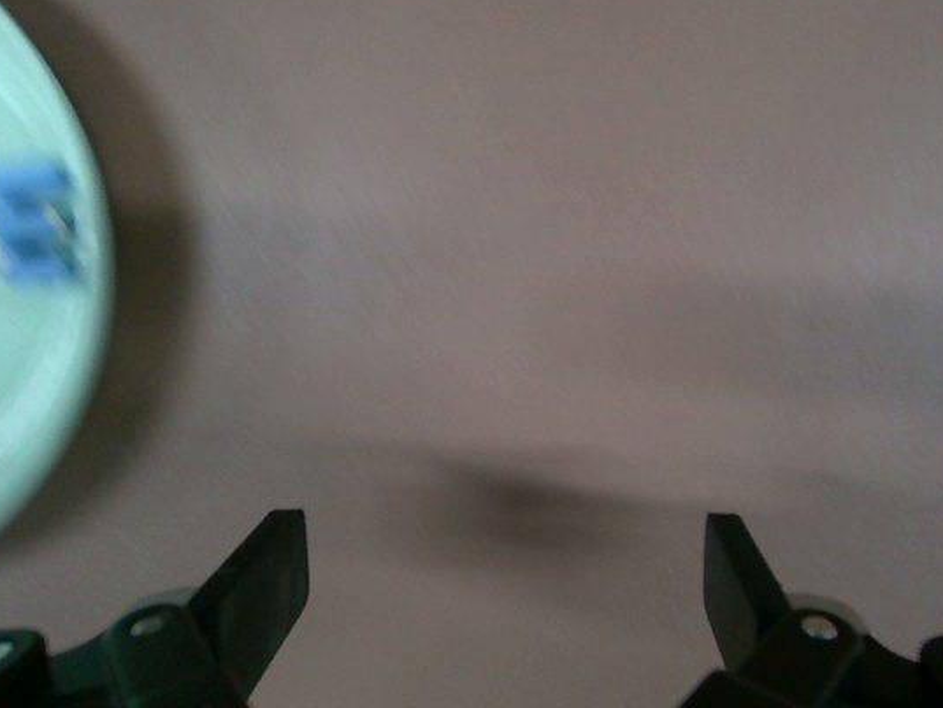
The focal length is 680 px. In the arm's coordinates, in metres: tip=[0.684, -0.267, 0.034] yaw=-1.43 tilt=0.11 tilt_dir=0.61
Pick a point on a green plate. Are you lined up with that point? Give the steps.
Green plate: pixel (44, 331)
Where the gripper would land: (520, 503)
Gap right in the image ≈ -0.141 m
Gap up in the image ≈ 0.054 m
Image right, in the arm's axes = (cos(yaw), sin(yaw)) = (cos(-1.43), sin(-1.43)) = (0.140, -0.990)
Image up, in the arm's axes = (-sin(yaw), cos(yaw)) = (0.990, 0.140)
Move = gap right × image right + gap up × image up = -0.141 × (0.140, -0.990) + 0.054 × (0.990, 0.140) = (0.034, 0.147) m
New position = tip + move = (0.684, -0.267) + (0.034, 0.147) = (0.718, -0.120) m
Length of the move = √(0.034² + 0.147²) = 0.151 m
Lined up (within 0.02 m)? 0.151 ≥ 0.02, so no
